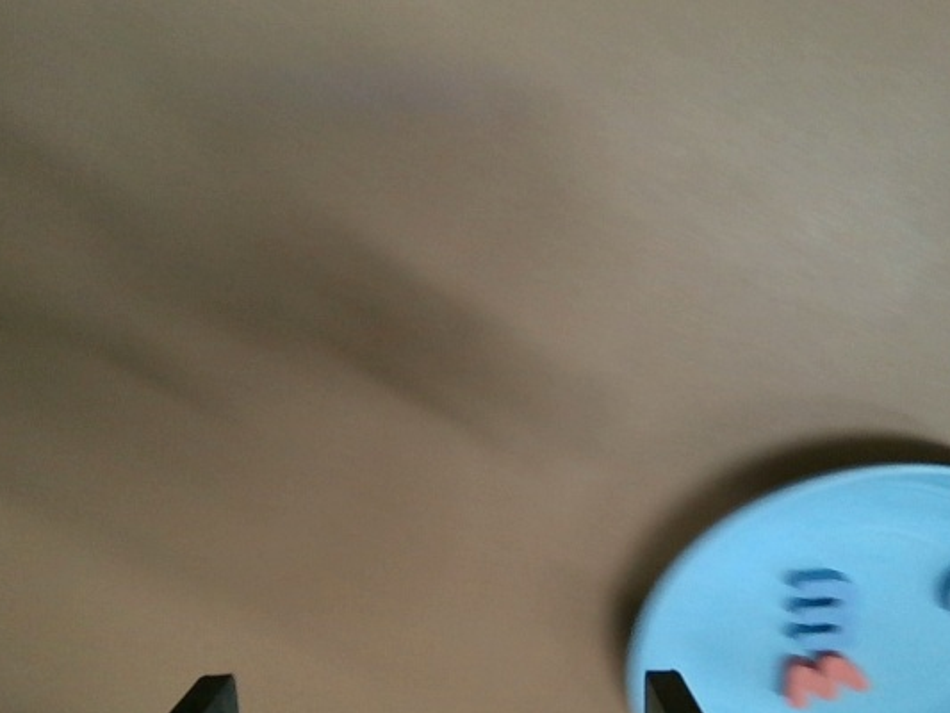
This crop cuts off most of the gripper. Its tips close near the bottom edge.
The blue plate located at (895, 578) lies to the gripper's right.
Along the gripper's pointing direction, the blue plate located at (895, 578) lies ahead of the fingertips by 4.8 inches.
